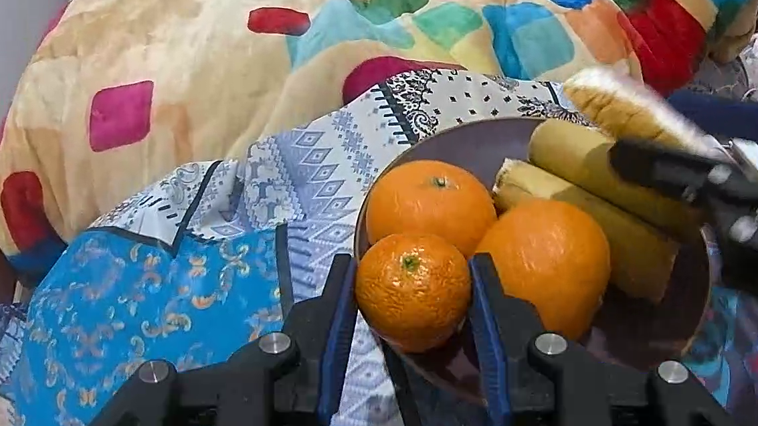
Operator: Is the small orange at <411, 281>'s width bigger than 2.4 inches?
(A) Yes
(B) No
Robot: (B)
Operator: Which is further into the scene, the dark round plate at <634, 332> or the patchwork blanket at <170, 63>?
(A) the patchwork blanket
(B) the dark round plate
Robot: (A)
